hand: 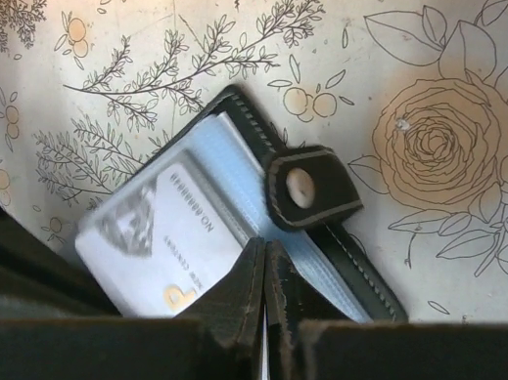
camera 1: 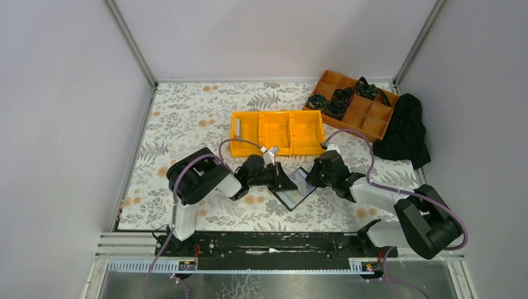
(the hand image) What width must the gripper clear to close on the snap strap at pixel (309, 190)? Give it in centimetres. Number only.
2.9

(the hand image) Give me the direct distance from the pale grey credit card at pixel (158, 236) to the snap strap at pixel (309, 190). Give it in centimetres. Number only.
6.2

